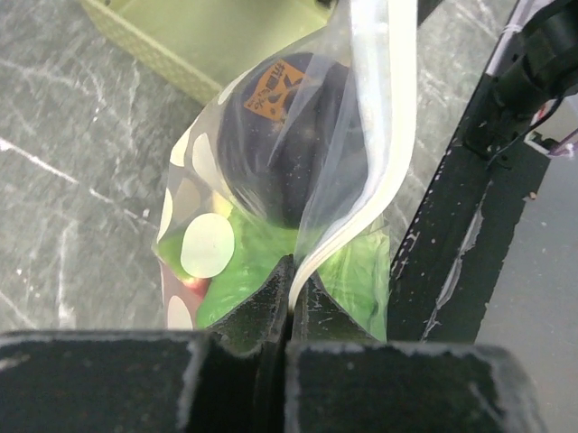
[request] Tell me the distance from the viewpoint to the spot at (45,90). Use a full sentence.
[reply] The z-distance from the camera to the spot at (45,90) is 44.2 centimetres.
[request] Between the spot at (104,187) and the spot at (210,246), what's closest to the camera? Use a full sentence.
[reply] Comparing how far the spot at (104,187) and the spot at (210,246) are from the camera, the nearer is the spot at (210,246).
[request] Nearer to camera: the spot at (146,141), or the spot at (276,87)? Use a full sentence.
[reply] Comparing the spot at (146,141) with the spot at (276,87), the nearer to the camera is the spot at (276,87).
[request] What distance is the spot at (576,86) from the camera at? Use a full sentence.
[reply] In camera coordinates, the spot at (576,86) has a depth of 37.6 centimetres.
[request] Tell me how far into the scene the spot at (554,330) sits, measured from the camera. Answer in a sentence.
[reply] The distance between the camera and the spot at (554,330) comes out to 42.2 centimetres.
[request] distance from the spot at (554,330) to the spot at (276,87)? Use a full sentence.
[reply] The distance of the spot at (554,330) from the spot at (276,87) is about 45.4 centimetres.
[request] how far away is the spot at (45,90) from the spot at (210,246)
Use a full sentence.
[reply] Going straight from the spot at (210,246) to the spot at (45,90) covers 38.7 centimetres.
